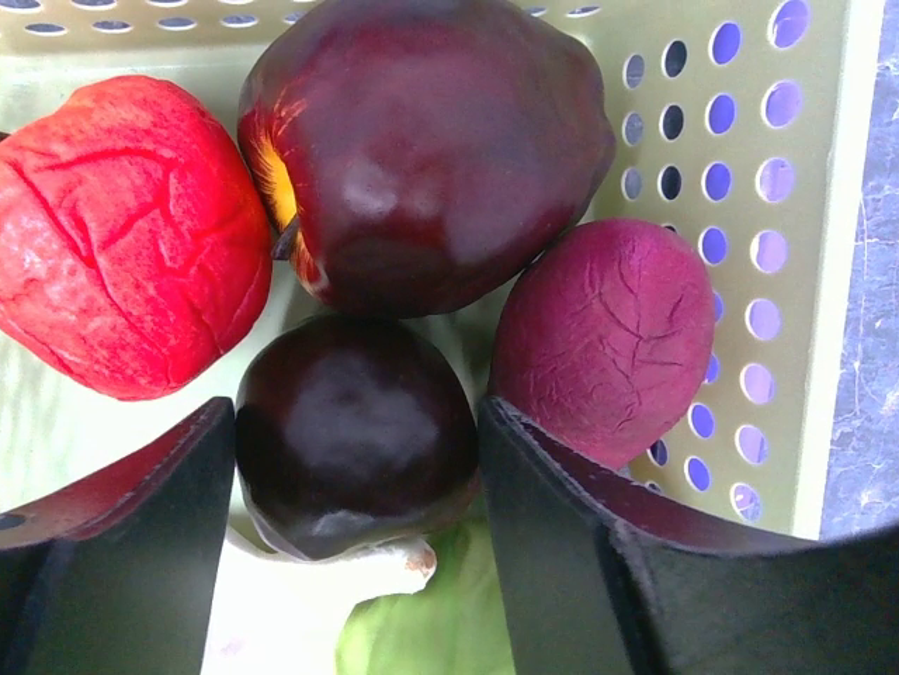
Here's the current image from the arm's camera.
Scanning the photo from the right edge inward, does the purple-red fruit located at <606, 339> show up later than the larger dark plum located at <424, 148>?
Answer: No.
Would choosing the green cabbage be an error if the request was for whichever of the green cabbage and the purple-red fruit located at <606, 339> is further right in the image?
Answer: Yes.
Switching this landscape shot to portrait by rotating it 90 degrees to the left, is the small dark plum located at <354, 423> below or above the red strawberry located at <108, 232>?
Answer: Above.
